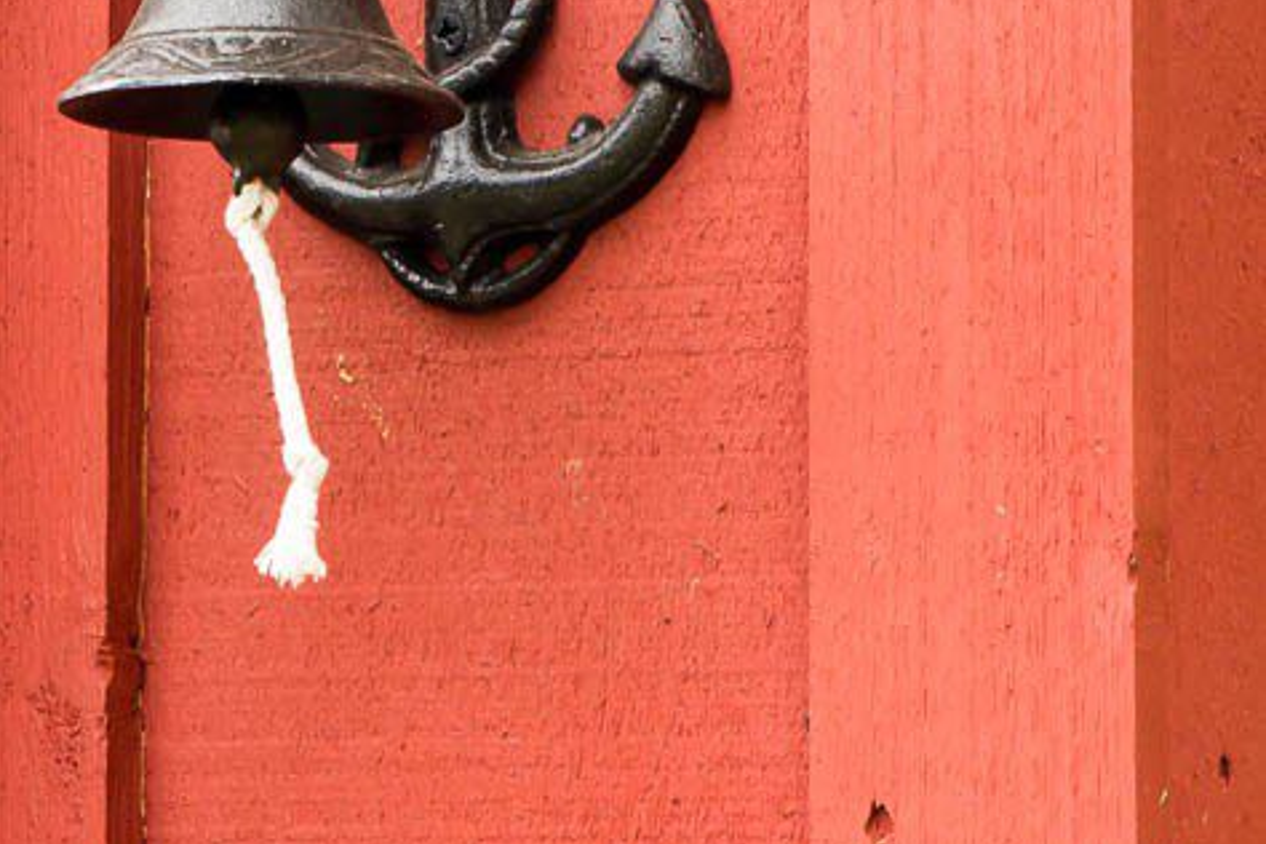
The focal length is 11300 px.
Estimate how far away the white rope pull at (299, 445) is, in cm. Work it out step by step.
Edges: (260, 183), (299, 589)
Physical size ≈ 8.9 cm
Size in the image = √((299 - 260)² + (589 - 183)²) = 408 px
Distance from the camera = focal length · physical size / size in the image = 11300 · 8.9 / 408 = 246.5 cm
